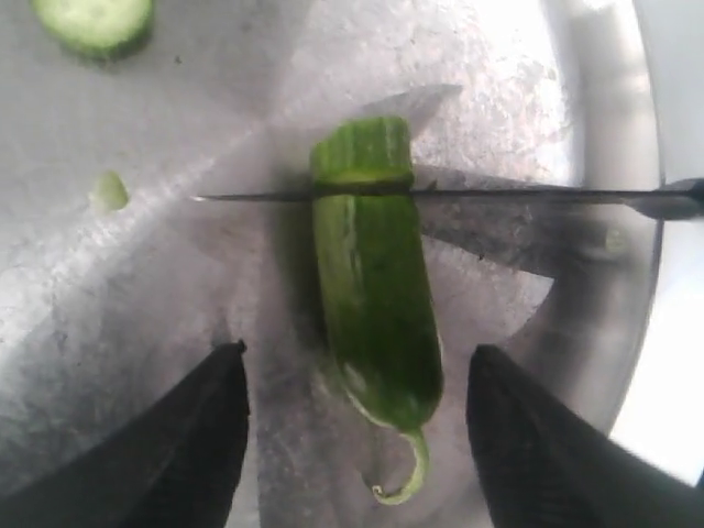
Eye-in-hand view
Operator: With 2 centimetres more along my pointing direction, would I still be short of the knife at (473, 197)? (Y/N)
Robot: Y.
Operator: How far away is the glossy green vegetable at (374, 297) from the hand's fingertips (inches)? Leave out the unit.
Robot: 0.9
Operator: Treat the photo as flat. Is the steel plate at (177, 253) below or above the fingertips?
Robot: Above.
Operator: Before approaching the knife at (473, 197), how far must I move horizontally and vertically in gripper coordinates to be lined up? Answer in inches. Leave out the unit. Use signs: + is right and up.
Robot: [+1.2, +1.2]
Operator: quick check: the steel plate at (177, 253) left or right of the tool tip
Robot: left
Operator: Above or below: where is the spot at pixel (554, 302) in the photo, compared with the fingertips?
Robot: Above.
